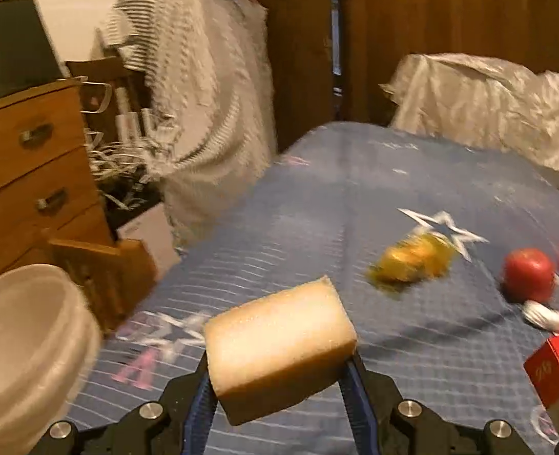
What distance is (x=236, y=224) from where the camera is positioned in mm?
451

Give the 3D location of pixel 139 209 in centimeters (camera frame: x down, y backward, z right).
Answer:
(-7.4, -99.1, -47.0)

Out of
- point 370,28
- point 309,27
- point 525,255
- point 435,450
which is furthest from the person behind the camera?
point 309,27

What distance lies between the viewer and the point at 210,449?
6.19 inches

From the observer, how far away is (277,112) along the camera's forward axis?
2.503 m

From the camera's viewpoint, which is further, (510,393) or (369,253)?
(369,253)

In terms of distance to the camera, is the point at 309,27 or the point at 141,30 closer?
the point at 141,30

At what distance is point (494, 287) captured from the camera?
1.046 ft

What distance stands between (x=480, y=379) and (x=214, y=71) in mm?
1434

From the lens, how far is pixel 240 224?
0.451 m

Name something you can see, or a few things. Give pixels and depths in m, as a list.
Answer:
- sponge [278, 346]: 0.097 m

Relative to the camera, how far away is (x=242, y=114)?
5.121ft

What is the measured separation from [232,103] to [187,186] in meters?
0.587

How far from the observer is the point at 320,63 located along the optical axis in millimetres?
2228

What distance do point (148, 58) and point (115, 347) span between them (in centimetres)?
139.0

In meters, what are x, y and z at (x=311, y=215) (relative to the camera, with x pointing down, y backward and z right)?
(-0.019, -0.474, 0.048)

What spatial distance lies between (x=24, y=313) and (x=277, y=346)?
432 millimetres

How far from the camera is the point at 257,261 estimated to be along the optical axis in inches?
14.38
